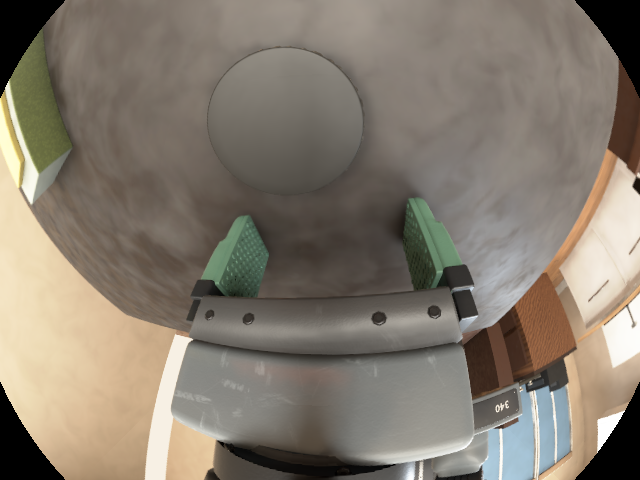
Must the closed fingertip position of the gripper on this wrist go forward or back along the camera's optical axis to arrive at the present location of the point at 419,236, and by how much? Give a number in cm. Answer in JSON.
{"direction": "back", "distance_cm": 3.9}

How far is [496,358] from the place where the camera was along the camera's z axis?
833mm

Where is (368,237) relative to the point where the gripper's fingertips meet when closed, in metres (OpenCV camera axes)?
(0.025, 0.005, 0.003)

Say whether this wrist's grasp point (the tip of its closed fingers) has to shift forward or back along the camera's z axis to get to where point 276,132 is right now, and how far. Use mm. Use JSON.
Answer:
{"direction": "back", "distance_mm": 54}

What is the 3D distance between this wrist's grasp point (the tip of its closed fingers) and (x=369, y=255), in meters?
0.037

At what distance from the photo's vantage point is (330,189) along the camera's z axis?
111 mm

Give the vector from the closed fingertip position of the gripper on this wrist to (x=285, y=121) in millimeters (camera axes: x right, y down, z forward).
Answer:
(-20, -40, -57)

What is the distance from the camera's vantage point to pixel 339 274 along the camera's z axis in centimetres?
16.4

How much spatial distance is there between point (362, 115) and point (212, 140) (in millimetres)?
65

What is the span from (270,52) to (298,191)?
64 mm

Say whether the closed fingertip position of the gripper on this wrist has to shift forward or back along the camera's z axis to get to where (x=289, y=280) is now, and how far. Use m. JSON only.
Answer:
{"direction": "forward", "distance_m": 0.044}

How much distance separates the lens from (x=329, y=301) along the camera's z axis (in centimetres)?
6.6

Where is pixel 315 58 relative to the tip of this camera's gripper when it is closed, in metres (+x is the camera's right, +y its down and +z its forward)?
(-0.008, -0.058, -0.076)

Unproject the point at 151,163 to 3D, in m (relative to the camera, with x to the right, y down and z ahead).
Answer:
(-0.108, -0.049, 0.099)

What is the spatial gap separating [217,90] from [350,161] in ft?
0.212

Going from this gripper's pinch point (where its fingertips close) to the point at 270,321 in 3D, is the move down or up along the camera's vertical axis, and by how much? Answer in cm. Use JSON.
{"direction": "down", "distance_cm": 3.3}

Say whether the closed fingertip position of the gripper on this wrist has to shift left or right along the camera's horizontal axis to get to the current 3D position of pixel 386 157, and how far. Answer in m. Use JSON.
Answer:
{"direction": "right", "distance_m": 0.027}

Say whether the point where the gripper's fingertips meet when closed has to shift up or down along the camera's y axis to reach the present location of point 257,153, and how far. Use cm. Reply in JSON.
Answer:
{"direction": "up", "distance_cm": 3.1}

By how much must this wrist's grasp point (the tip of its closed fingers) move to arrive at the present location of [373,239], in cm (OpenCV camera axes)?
(2.9, 0.6, 0.4)

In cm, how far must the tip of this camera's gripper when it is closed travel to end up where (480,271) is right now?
14.9
